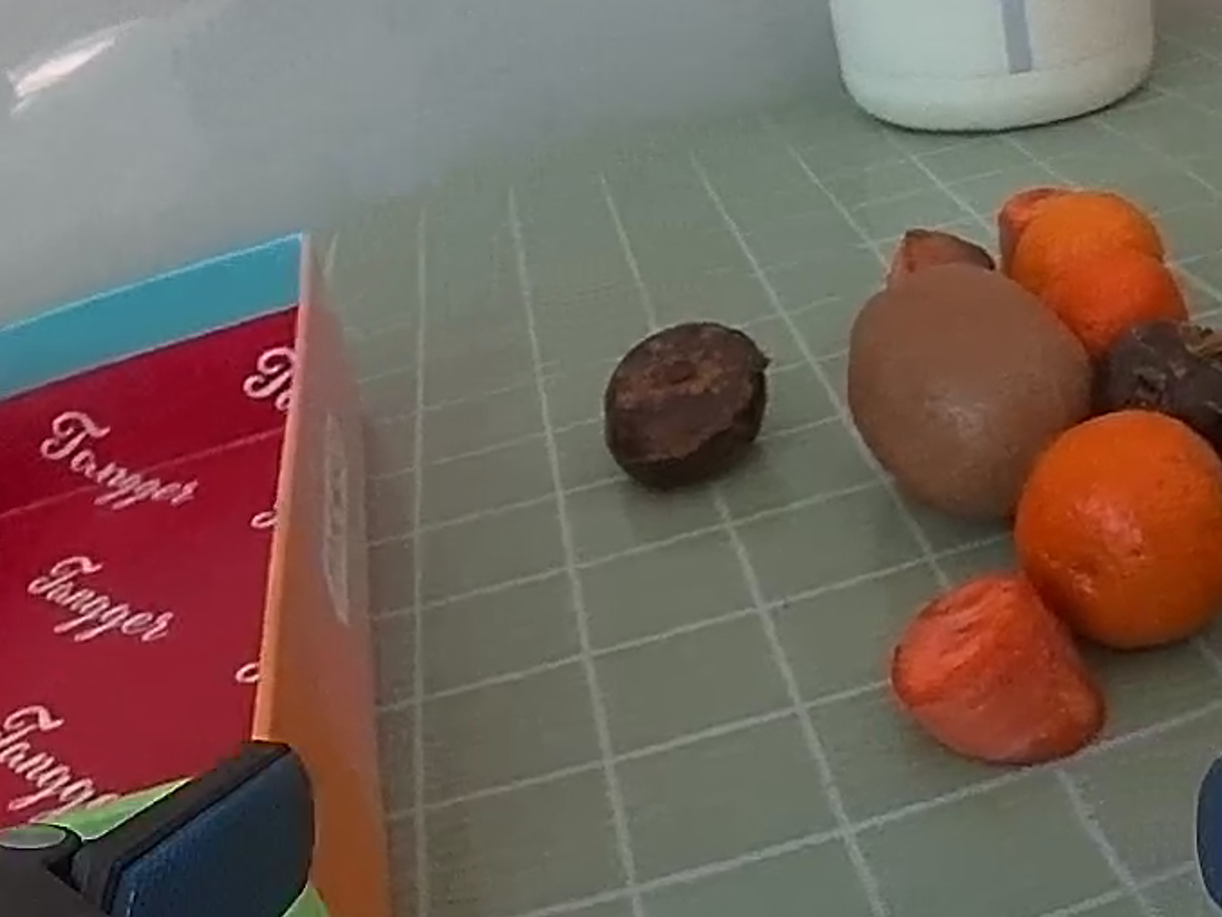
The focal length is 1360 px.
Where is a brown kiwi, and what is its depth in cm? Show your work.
Position in the image: (966, 377)
Opposite edges: (889, 471), (1028, 292)
Apparent span = sqrt((1028 - 889)^2 + (471 - 292)^2) = 227 px
Real span ≈ 4.8 cm
Distance from the camera = focal length * real span / apparent span = 1360 * 4.8 / 227 = 28.8 cm
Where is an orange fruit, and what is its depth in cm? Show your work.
Position in the image: (1127, 523)
Opposite edges: (1066, 432), (1198, 629)
Apparent span = sqrt((1198 - 1066)^2 + (629 - 432)^2) = 237 px
Real span ≈ 4.3 cm
Distance from the camera = focal length * real span / apparent span = 1360 * 4.3 / 237 = 24.7 cm
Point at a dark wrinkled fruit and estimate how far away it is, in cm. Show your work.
Position in the image: (686, 400)
Opposite edges: (604, 405), (765, 405)
Apparent span = 765 - 604 = 161 px
Real span ≈ 3.9 cm
Distance from the camera = focal length * real span / apparent span = 1360 * 3.9 / 161 = 32.9 cm
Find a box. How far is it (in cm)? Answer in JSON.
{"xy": [62, 556], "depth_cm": 34.4}
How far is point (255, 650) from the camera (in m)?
0.29
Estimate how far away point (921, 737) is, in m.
0.24
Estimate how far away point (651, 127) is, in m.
0.60
